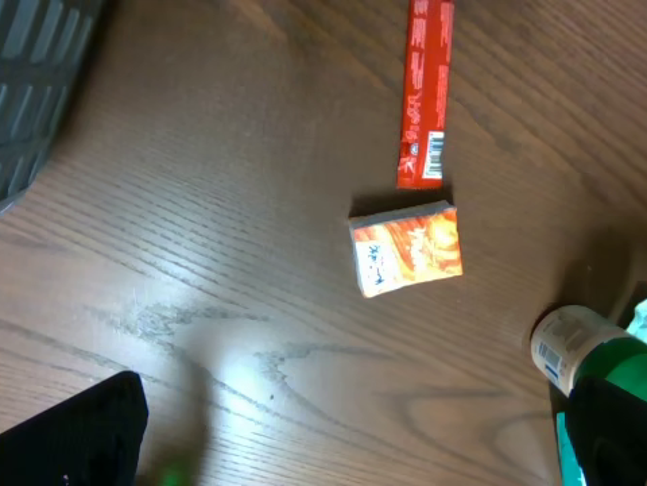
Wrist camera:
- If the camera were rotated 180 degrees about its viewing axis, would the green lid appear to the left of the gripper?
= yes
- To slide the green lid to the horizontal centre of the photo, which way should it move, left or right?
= left
